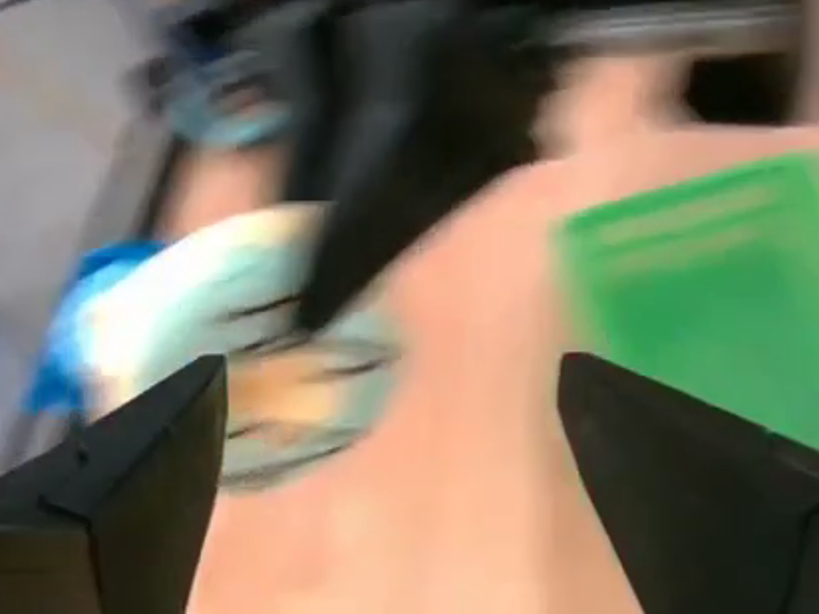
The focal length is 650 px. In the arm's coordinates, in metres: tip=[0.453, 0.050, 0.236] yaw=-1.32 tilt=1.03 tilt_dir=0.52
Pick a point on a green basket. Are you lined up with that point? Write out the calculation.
Green basket: at (742, 295)
Where the gripper would land, going straight down: (571, 589)
Error right in the picture: about 0.108 m
Error up in the picture: about 0.120 m
Picture right, in the arm's axes = (cos(yaw), sin(yaw)) = (cos(-1.32), sin(-1.32)) = (0.248, -0.969)
Picture up, in the arm's axes = (-sin(yaw), cos(yaw)) = (0.969, 0.248)
Move = error right * picture right + error up * picture up = 0.108 * (0.248, -0.969) + 0.120 * (0.969, 0.248) = (0.143, -0.075) m
New position = tip + move = (0.453, 0.050) + (0.143, -0.075) = (0.596, -0.025) m
Length of the move = sqrt(0.143^2 + (-0.075)^2) = 0.161 m
Lined up (within 0.02 m)? 0.161 >= 0.02, so no
